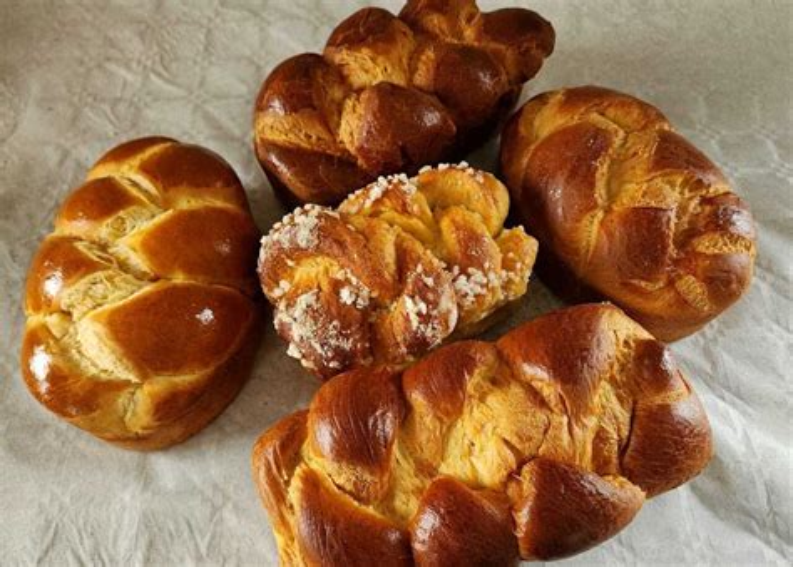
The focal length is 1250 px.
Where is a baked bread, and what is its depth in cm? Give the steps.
Pixel: (143, 298)
Endpoints: (112, 442), (179, 144)
Span in the image = sqrt((179 - 112)^2 + (442 - 144)^2) = 305 px
Physical span ≈ 21.0 cm
Distance from the camera = focal length * physical span / span in the image = 1250 * 21.0 / 305 = 86.1 cm
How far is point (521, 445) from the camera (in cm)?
76.3
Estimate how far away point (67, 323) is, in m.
0.848
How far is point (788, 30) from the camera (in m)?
1.071
